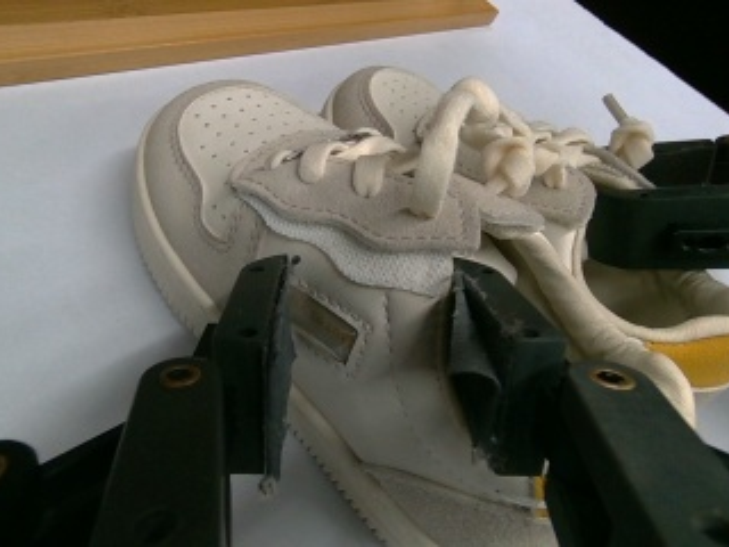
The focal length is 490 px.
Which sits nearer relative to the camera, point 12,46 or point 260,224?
point 260,224

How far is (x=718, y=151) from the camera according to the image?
172 mm

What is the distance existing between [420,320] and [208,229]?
0.051 metres

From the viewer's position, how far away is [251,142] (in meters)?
0.121

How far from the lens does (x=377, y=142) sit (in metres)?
0.108

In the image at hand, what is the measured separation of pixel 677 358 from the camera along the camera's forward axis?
104mm

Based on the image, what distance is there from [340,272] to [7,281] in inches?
3.94

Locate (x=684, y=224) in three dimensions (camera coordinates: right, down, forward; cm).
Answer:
(7.8, -1.2, 12.8)

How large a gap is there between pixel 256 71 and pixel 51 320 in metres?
0.147

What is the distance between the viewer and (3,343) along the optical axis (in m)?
0.117

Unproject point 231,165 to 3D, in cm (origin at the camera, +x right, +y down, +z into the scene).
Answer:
(-3.1, -2.5, 11.4)

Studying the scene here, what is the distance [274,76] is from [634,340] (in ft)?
0.621

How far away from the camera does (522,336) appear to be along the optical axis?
7.3 centimetres

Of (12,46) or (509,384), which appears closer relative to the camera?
(509,384)

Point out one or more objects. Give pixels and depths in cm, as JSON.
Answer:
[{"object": "shoes", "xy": [390, 229], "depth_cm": 8.6}]

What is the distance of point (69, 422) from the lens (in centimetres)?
11.4

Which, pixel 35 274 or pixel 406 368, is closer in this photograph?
pixel 406 368

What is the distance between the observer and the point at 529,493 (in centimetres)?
8.4
